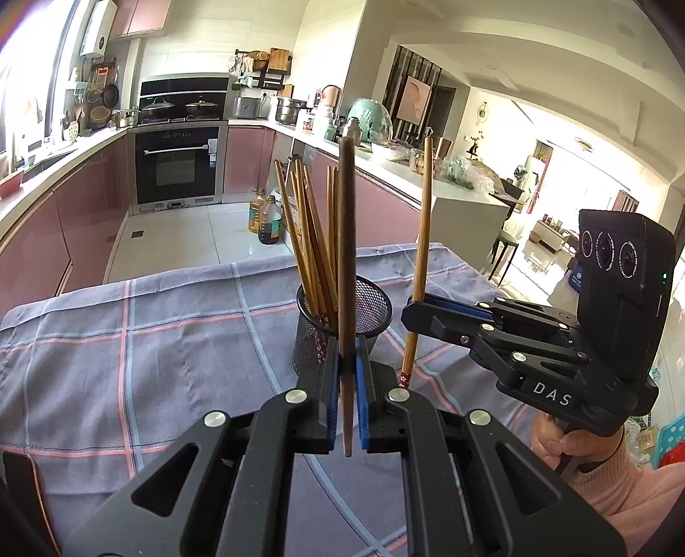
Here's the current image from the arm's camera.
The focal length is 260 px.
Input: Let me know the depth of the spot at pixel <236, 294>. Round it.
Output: 13 in
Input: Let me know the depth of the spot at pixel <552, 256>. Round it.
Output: 138 in
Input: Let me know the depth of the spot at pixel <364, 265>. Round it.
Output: 18 in
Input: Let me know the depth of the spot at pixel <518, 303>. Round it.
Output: 6 in
